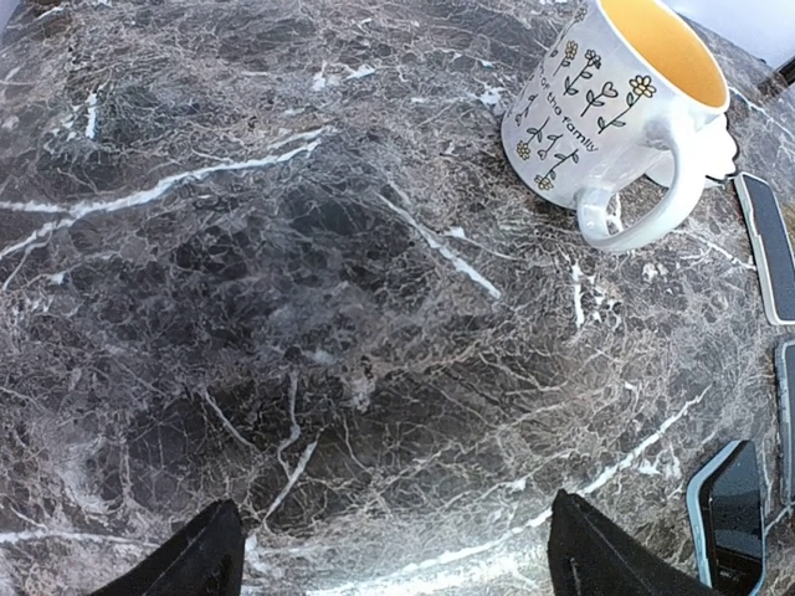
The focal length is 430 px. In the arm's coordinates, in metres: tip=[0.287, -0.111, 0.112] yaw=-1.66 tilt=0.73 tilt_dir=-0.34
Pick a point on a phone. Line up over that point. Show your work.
Phone: pixel (724, 496)
Going straight down, the gripper lands at: (348, 475)
Error right in the image ≈ 0.247 m
Error up in the image ≈ -0.047 m
Image right, in the arm's axes = (cos(yaw), sin(yaw)) = (cos(-1.66), sin(-1.66)) = (-0.089, -0.996)
Image up, in the arm's axes = (-sin(yaw), cos(yaw)) = (0.996, -0.089)
Move = error right × image right + error up × image up = 0.247 × (-0.089, -0.996) + (-0.047) × (0.996, -0.089) = (-0.069, -0.242) m
New position = tip + move = (0.287, -0.111) + (-0.069, -0.242) = (0.218, -0.353) m
Length of the move = √((-0.069)² + (-0.242)²) = 0.252 m
Lined up before the move (within 0.02 m)? 0.252 ≥ 0.02, so no
